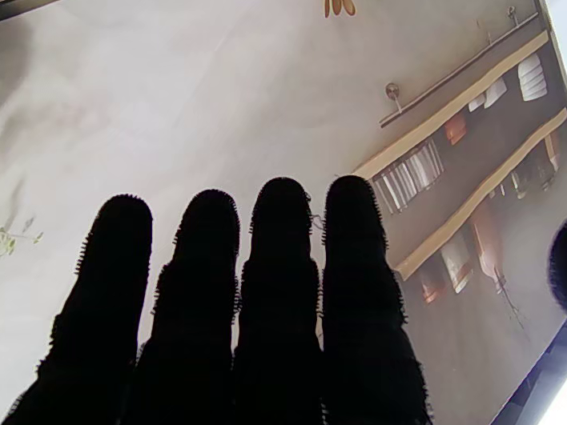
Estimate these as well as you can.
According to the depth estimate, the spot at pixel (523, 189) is 1077 mm from the camera.
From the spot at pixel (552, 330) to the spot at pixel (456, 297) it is 436 mm.
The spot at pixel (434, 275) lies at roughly 912 mm from the camera.
